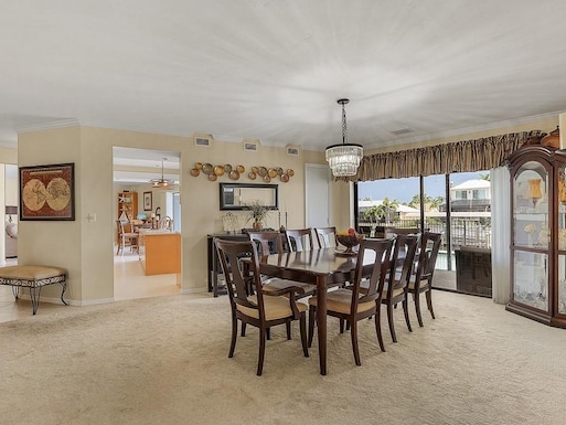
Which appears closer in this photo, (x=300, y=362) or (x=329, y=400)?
(x=329, y=400)

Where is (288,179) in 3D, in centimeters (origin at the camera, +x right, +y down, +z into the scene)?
(9, -59, 645)

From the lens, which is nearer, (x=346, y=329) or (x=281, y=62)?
(x=281, y=62)

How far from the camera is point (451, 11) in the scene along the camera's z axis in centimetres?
231

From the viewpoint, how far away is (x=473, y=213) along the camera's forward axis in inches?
216

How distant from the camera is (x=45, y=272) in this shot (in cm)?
442

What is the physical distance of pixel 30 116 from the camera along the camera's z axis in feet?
14.5

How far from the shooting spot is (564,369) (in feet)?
9.19

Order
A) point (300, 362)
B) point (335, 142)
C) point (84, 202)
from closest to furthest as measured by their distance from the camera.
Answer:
point (300, 362), point (84, 202), point (335, 142)

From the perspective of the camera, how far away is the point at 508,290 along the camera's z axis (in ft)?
15.5

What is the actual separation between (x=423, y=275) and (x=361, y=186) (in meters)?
3.23

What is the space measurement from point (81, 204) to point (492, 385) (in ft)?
15.9

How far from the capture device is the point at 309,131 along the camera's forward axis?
5525 mm

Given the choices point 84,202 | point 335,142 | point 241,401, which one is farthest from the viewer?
point 335,142

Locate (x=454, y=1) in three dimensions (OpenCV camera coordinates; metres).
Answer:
(1.01, -1.25, 2.21)

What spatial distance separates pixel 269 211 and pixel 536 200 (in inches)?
147

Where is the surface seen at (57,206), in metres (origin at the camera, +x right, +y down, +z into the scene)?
(-3.06, -0.07, 4.76)

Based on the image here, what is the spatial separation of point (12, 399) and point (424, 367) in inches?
115

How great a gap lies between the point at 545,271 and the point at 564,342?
0.98 meters

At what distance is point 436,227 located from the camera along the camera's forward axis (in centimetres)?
587

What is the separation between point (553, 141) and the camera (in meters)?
4.00

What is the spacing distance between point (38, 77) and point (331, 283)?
3161 mm

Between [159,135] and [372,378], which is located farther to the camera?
[159,135]
